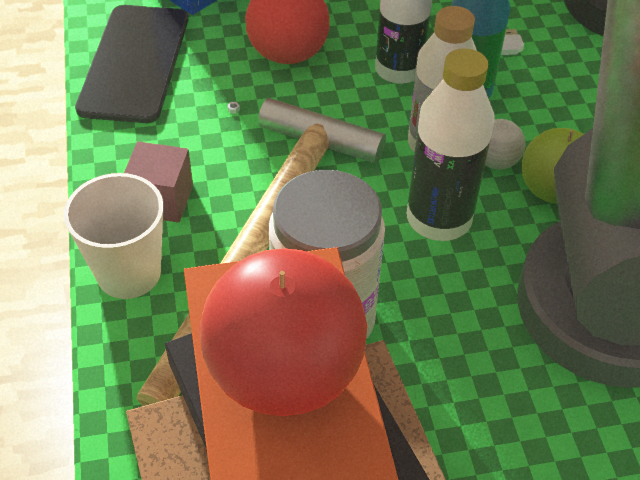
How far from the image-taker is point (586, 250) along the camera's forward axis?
61.0 centimetres

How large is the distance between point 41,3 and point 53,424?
1222 mm

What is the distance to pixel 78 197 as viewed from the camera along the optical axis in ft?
2.255

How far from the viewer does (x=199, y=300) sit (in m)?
0.516

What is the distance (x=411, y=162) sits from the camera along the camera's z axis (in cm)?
81.5

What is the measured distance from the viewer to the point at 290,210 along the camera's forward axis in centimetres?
61.1

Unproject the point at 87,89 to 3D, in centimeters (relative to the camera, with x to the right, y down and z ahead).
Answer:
(-21.2, -13.7, 85.5)

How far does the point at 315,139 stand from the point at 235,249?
134 millimetres

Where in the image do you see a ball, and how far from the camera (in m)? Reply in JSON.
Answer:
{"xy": [505, 145], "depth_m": 0.779}

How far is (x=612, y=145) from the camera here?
55.5cm

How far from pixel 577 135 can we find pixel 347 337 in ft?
1.316

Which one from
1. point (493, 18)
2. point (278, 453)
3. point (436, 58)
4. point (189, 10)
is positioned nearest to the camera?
point (278, 453)

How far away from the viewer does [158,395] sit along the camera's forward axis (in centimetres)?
64.0

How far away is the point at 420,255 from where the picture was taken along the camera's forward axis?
751 millimetres

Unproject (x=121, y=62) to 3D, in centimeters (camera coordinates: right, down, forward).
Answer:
(-18.6, -16.6, 87.9)

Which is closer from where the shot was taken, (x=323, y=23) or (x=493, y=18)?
(x=493, y=18)

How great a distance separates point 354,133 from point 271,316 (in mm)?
401

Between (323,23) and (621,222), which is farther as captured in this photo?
(323,23)

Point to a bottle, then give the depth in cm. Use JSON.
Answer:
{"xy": [451, 149], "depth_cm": 68.0}
